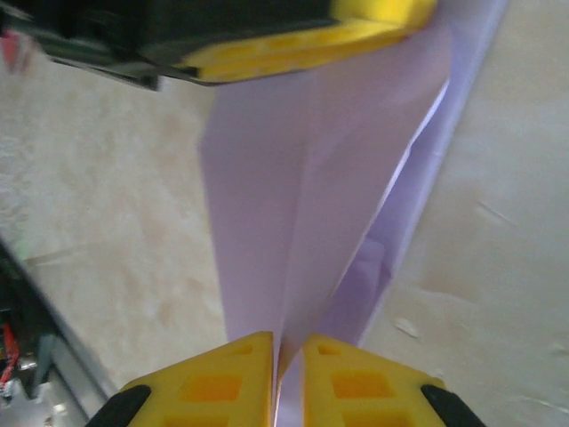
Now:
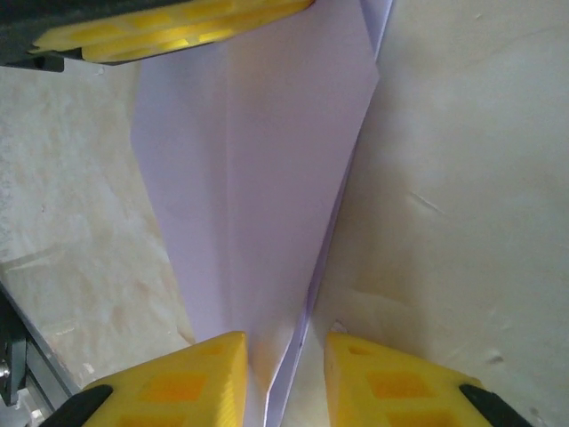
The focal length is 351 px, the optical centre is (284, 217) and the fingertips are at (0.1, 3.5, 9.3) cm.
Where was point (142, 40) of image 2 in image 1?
[254, 62]
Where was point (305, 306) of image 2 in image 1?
[371, 302]
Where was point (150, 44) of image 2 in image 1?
[256, 66]
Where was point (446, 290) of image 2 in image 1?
[513, 290]
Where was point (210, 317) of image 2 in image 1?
[254, 314]
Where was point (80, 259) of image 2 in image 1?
[126, 256]
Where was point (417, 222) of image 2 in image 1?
[485, 230]
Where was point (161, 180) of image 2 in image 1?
[225, 184]
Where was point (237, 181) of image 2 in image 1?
[308, 190]
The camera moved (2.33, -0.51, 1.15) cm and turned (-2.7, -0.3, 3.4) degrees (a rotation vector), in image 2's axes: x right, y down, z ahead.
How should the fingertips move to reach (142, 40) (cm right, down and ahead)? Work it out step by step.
Match in image 1: (254, 62)
Lens distortion: small
Corrected for the turn = (254, 62) rotated by (2.7, 0.3, -3.4) degrees = (245, 44)
Parallax in x = 245 − 142 = 103 px
Pixels from centre = 245 − 284 = -39 px
Depth = (focal length × move right − pixels from centre × move ahead) ÷ parallax = (351 × 2.33 − (-39) × 1.15) ÷ 103 = (817.83 − (-44.85)) ÷ 103 = 862.68 ÷ 103 = 8.4 cm
Right of the camera = (x − centre x) × depth ÷ focal length = (142 − 284) × 8.4 ÷ 351 = -3.4 cm
Down from the camera = (y − centre y) × depth ÷ focal length = (40 − 217) × 8.4 ÷ 351 = -4.2 cm
From the fingertips = (right, down, depth) − fingertips = (-3.4, -4.2, 8.4) − (0.1, 3.5, 9.3) = (-3.5, -7.7, -0.9) cm
Would the fingertips close on that exact spot? no
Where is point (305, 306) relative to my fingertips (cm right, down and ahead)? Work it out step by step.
Match in image 1: (371, 302)
Lens distortion: small
Corrected for the turn = (371, 302) rotated by (2.7, 0.3, -3.4) degrees = (376, 279)
Parallax in x = 376 − 305 = 71 px
Pixels from centre = 376 − 284 = 92 px
Depth = (focal length × move right − pixels from centre × move ahead) ÷ parallax = (351 × 2.33 − 92 × 1.15) ÷ 71 = (817.83 − 105.8) ÷ 71 = 712.03 ÷ 71 = 10.0 cm
Right of the camera = (x − centre x) × depth ÷ focal length = (305 − 284) × 10.0 ÷ 351 = 0.6 cm
Down from the camera = (y − centre y) × depth ÷ focal length = (306 − 217) × 10.0 ÷ 351 = 2.5 cm
From the fingertips = (right, down, depth) − fingertips = (0.6, 2.5, 10.0) − (0.1, 3.5, 9.3) = (0.5, -1.0, 0.7) cm
Would the fingertips close on that exact spot? maybe
